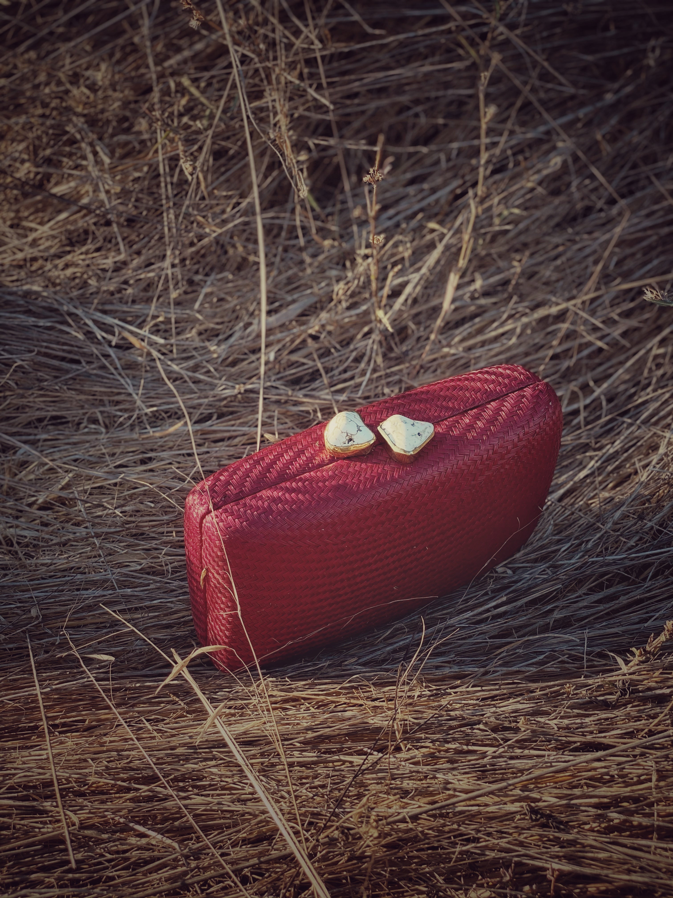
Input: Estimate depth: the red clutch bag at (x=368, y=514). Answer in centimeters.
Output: Somewhere near 44.8 centimeters.
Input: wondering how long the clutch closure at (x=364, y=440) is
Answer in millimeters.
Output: Roughly 58 millimeters.
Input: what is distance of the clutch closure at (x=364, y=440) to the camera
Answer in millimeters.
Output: About 451 millimeters.
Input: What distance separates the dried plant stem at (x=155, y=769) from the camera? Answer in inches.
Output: 16.0 inches from the camera.
